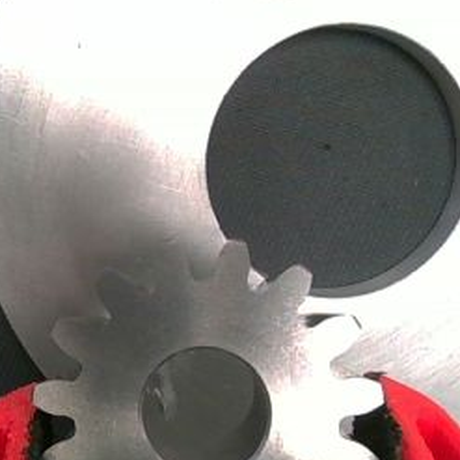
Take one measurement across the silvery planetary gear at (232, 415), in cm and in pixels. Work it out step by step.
Actual span ≈ 3.9 cm
Opposite edges: (51, 448), (379, 390)
Apparent span = √((379 - 51)² + (448 - 390)²) = 333 px
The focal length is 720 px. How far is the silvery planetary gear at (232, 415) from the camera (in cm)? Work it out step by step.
Distance = focal length · actual span / apparent span = 720 · 3.9 / 333 = 8.4 cm
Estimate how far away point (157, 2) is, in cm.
13.0
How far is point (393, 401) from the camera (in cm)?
8.5
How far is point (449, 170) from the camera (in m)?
0.144
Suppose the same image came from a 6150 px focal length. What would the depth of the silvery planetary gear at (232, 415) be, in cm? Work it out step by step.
Distance = focal length · actual span / apparent span = 6150 · 3.9 / 333 = 72.0 cm
